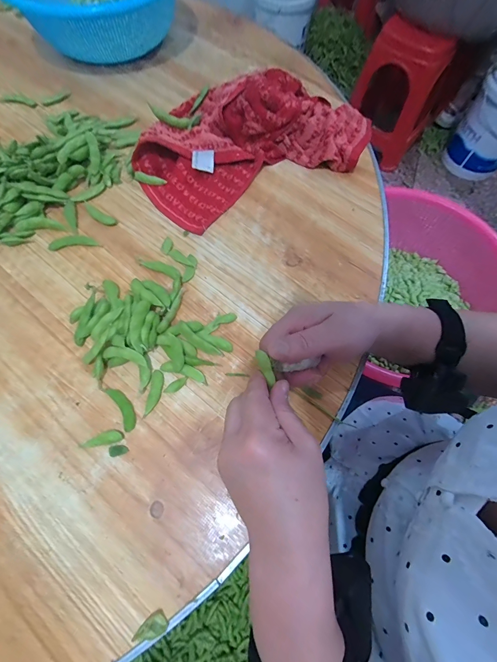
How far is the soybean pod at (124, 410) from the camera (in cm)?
29.5
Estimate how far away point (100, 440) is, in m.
0.28
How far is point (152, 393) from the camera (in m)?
0.30
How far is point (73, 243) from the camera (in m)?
0.36
